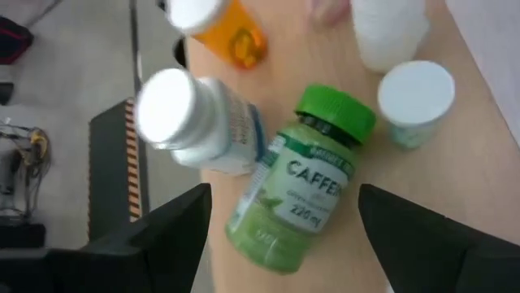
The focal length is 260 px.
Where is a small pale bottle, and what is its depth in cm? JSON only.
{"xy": [414, 102], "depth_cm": 10.1}
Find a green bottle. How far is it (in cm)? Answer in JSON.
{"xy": [296, 191], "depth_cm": 12.8}
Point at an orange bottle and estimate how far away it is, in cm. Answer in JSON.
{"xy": [223, 29], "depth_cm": 17.1}
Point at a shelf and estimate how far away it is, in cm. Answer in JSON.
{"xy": [470, 170], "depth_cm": 13.8}
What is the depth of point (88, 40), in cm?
217.7
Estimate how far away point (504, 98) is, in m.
0.14
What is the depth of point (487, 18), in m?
0.15
